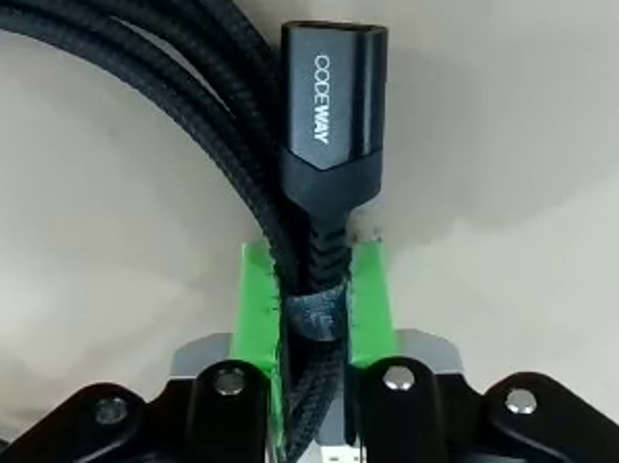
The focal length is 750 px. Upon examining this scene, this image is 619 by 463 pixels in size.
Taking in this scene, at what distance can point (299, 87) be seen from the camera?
122 millimetres

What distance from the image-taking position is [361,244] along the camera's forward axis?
0.15 meters

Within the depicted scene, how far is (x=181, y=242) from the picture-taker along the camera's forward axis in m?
0.16

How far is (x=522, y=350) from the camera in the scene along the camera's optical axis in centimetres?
17.7

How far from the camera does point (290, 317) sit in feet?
0.50

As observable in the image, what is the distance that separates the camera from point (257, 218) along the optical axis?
0.473 ft

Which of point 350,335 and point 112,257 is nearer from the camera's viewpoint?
point 350,335

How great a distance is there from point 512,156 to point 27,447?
0.11 m

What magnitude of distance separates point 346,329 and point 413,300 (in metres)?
0.03

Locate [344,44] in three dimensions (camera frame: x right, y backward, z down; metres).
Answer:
(0.006, -0.118, -0.030)

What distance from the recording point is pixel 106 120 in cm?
14.1

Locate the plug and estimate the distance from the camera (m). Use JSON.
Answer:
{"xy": [332, 118], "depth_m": 0.124}

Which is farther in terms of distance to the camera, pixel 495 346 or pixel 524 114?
pixel 495 346

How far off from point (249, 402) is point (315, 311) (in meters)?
0.04

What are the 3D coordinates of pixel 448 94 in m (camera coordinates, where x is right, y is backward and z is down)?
(0.027, -0.143, -0.027)

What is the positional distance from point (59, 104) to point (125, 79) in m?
0.02

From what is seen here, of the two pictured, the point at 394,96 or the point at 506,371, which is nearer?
the point at 394,96

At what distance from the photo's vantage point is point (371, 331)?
0.13 m
